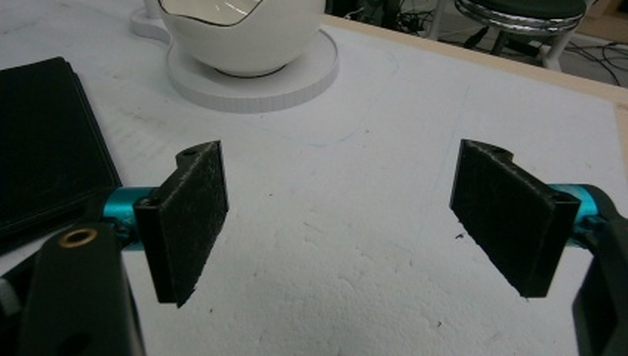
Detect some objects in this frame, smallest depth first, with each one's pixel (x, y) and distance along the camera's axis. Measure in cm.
1. black flat box: [54, 153]; 21.0 cm
2. white ceramic bowl: [237, 37]; 23.0 cm
3. white round tray: [314, 70]; 29.4 cm

